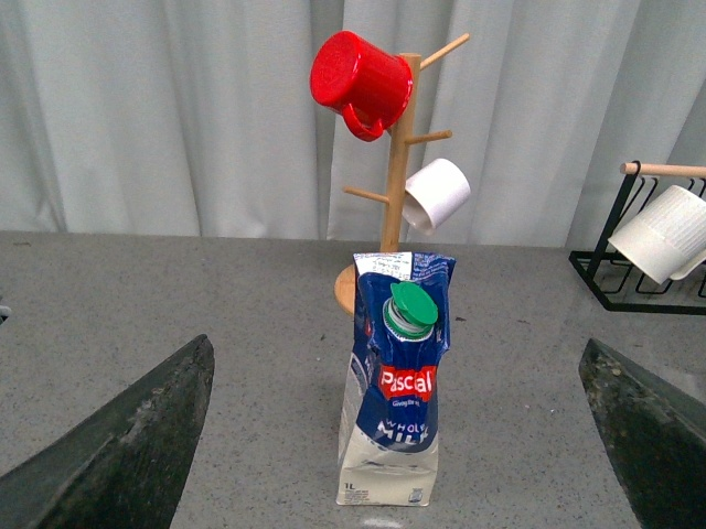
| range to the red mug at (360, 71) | 0.372 m |
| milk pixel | (398, 380) |
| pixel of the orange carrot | orange carrot not found |
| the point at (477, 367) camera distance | 0.488 m |
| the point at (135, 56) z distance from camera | 0.543 m |
